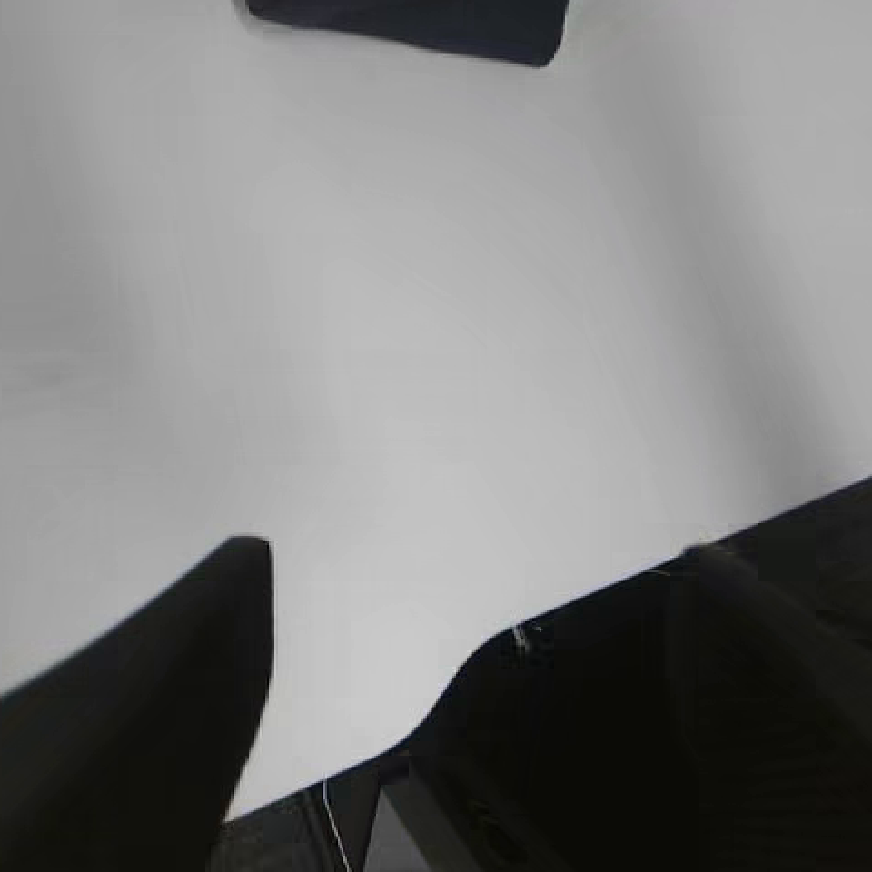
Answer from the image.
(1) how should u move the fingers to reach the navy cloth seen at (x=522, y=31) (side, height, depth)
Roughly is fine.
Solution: right: 2 cm / up: 8 cm / forward: 31 cm
